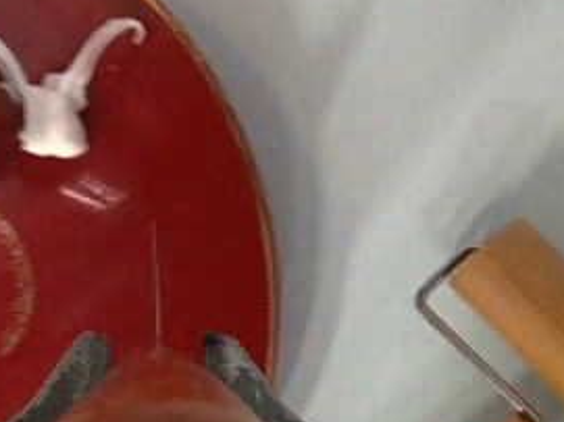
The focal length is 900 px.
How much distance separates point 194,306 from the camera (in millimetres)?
331

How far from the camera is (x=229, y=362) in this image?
0.425 ft

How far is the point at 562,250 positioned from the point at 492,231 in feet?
0.071

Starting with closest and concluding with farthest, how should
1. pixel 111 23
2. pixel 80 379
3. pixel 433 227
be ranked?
pixel 80 379, pixel 433 227, pixel 111 23

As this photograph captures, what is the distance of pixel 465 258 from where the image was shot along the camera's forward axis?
27.5 cm

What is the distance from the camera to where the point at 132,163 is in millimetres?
339

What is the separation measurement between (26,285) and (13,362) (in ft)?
0.111

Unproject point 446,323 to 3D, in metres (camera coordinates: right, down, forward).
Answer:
(0.052, 0.037, 0.301)

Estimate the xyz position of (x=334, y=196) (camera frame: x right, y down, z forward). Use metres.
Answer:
(0.017, -0.005, 0.315)

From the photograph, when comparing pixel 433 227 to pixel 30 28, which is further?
pixel 30 28

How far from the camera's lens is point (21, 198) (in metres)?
0.359

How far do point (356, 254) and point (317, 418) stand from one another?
61 millimetres

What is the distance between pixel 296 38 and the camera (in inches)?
12.53

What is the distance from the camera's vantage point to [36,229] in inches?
14.02

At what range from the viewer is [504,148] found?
29.5 cm

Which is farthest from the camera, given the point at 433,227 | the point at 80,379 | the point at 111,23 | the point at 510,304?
the point at 111,23

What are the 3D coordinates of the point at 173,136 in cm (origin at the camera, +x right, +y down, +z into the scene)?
(-4.1, -2.8, 33.2)

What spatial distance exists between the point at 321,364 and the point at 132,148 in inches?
4.23

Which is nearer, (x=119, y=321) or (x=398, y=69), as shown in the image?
(x=398, y=69)

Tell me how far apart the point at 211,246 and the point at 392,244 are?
0.215ft

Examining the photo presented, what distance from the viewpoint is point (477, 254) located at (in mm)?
271

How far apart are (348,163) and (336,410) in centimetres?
8.7

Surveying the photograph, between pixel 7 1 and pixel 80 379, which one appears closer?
pixel 80 379
